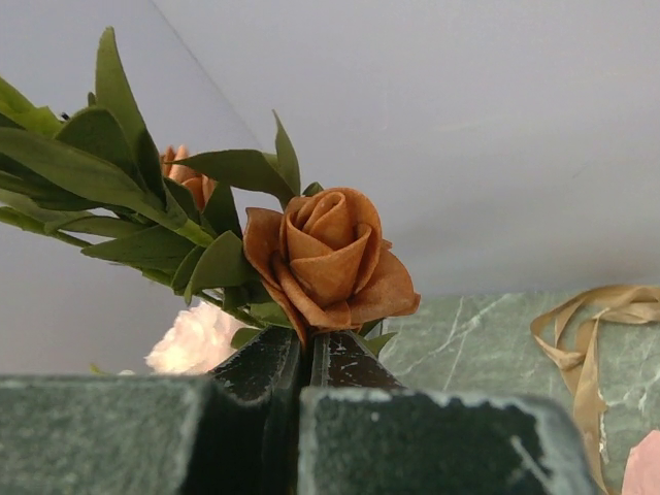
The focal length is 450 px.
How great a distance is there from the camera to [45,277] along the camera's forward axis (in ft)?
0.901

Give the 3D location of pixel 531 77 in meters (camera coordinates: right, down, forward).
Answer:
(0.176, -0.148, 0.384)

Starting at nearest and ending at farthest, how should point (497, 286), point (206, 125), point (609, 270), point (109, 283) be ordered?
point (109, 283) → point (206, 125) → point (609, 270) → point (497, 286)

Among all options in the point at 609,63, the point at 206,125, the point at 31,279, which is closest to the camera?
the point at 31,279

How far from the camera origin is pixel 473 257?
0.605 meters

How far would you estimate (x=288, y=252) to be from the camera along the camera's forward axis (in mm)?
109

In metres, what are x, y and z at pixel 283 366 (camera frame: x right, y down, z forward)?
(-0.009, 0.023, 0.085)

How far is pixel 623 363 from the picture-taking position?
0.527 metres

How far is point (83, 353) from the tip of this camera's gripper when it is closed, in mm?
218

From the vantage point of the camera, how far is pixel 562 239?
1.773 ft

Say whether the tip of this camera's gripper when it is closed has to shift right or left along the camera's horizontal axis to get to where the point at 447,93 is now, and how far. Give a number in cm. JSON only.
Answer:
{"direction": "right", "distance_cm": 11.3}

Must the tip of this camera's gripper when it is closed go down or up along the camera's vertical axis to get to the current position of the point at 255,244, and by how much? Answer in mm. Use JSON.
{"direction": "up", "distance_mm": 19}

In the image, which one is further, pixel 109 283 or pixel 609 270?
pixel 609 270

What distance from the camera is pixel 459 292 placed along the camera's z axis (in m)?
0.679

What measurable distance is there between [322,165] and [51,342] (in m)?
0.336

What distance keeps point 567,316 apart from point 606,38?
1.167 ft

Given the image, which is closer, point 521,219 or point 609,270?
point 521,219

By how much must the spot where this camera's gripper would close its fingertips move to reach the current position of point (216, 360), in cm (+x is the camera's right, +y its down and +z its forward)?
(-5.6, 4.1, 8.5)

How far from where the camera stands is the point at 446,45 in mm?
377

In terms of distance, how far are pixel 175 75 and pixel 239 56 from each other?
62mm

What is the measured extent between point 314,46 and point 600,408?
1.655 feet

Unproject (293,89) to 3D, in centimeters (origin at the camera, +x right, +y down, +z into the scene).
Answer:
(-3.6, -15.7, 44.3)

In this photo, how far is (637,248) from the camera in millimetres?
522

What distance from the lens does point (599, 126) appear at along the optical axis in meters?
0.406

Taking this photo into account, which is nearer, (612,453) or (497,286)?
(612,453)

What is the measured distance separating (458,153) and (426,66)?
0.351ft

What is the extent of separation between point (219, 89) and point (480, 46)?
255mm
